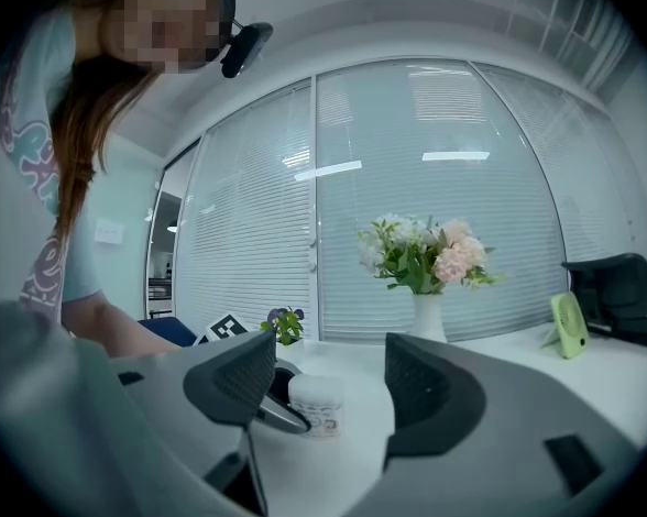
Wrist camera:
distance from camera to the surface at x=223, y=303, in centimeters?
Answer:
77
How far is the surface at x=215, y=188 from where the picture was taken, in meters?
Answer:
0.92
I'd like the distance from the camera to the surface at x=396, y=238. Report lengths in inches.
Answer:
8
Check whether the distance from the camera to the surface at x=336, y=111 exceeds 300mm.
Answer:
Yes.
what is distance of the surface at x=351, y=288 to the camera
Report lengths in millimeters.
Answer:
580
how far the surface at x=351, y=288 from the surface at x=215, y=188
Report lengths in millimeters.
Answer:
1040
